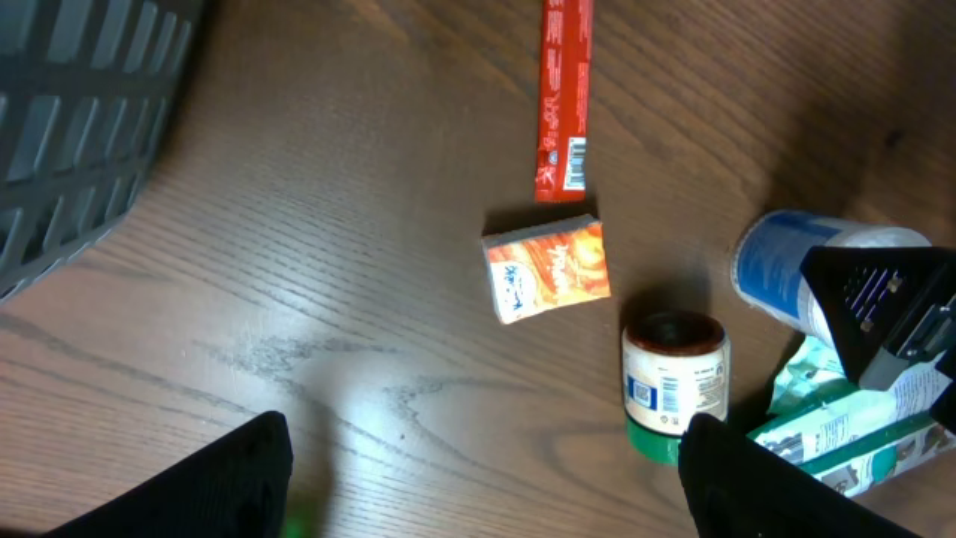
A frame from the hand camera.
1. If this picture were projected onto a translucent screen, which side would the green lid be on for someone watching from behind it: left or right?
left
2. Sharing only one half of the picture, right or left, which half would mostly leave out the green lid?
left
